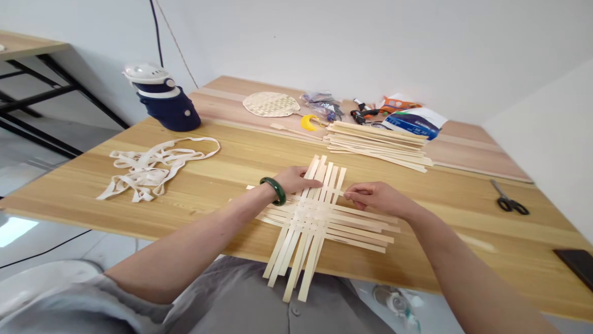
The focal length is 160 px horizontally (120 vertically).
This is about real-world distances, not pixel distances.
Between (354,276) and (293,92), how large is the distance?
0.79 m

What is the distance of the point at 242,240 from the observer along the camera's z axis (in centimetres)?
29.2

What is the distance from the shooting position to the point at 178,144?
43.3 centimetres

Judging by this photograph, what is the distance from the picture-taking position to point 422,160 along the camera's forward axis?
492 millimetres

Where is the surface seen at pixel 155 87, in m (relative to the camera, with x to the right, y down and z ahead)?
(-0.305, -0.230, 0.361)

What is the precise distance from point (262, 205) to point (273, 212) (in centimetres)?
6.6

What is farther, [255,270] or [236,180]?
[236,180]

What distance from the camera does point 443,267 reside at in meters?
0.21

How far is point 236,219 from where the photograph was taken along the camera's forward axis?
22.5 centimetres

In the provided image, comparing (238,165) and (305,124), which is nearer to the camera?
(238,165)

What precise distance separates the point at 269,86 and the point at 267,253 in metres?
0.76

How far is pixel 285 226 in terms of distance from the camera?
0.970 feet

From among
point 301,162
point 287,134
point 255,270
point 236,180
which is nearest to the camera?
point 255,270

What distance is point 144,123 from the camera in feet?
1.55

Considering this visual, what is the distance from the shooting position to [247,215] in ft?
0.78

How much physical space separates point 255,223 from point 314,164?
0.20m

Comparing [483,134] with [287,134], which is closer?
[287,134]

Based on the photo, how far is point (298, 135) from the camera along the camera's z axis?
1.645 ft

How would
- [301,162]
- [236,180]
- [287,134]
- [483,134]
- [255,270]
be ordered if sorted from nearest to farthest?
[255,270]
[236,180]
[301,162]
[287,134]
[483,134]

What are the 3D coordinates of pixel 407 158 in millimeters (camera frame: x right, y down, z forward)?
(350, -37, 490)

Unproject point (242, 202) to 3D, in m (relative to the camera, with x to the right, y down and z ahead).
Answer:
(-0.077, 0.067, 0.234)

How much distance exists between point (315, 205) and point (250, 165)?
0.672 ft

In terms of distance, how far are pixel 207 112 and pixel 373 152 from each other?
1.844ft
